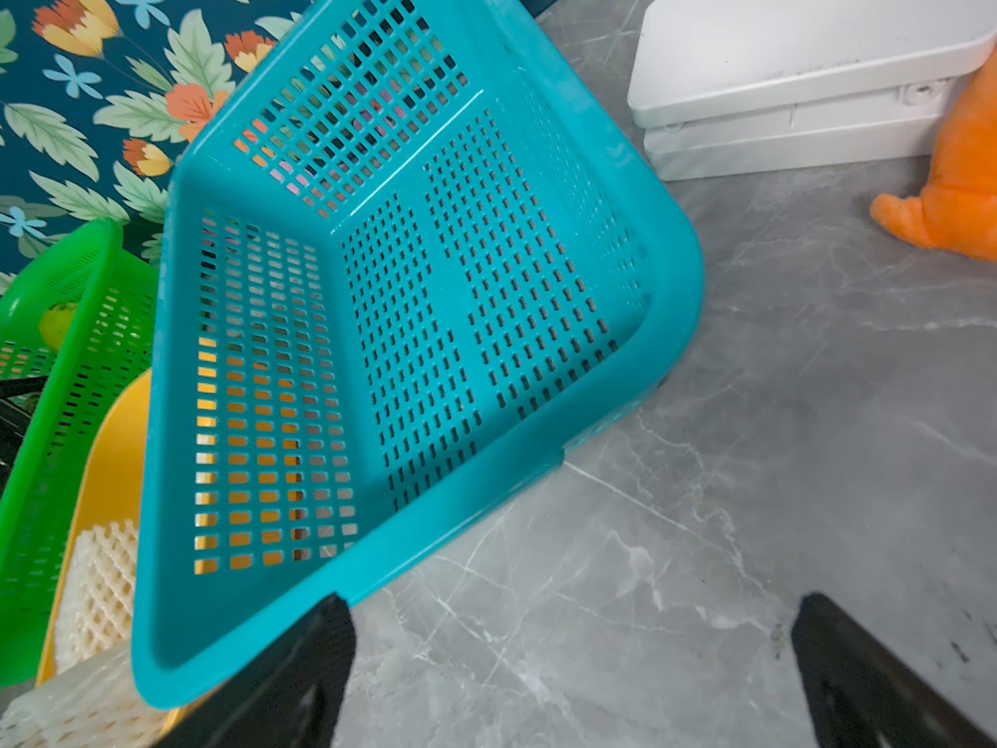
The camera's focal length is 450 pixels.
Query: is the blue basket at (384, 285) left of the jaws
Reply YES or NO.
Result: YES
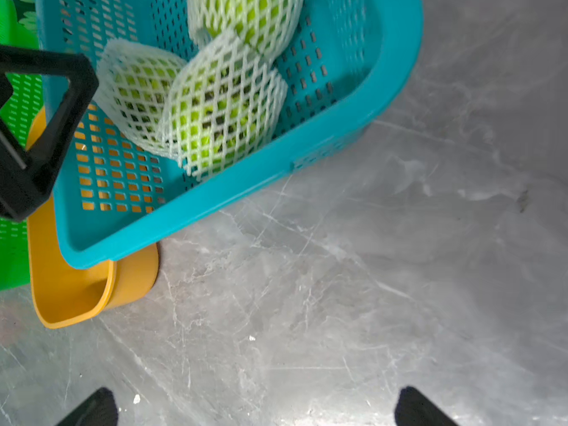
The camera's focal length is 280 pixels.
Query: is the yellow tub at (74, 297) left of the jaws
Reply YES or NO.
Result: YES
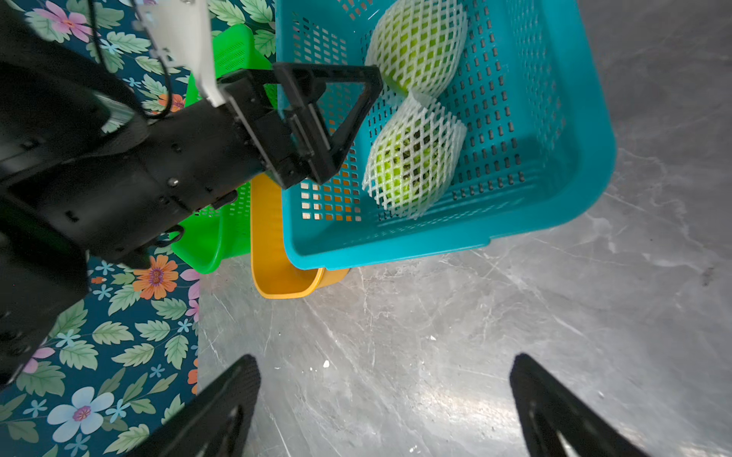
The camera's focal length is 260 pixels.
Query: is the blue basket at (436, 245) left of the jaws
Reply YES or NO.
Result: NO
